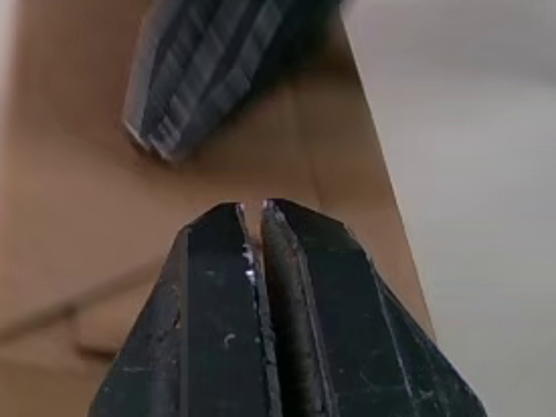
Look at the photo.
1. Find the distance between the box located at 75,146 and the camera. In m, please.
0.119 m
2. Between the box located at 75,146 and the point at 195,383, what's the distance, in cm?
6.5 cm
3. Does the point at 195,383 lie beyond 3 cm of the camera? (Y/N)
Y
